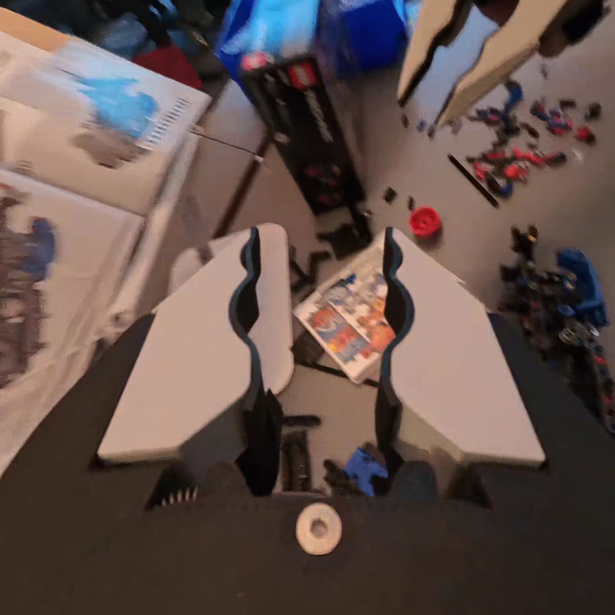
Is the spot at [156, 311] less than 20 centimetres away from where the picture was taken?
Yes
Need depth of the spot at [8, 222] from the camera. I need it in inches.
9.2 inches
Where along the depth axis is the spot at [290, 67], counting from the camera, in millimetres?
296 millimetres
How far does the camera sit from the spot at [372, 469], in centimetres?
31.2 centimetres
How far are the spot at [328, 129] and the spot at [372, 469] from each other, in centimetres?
31.0 centimetres
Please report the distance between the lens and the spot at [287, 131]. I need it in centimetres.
35.2 centimetres
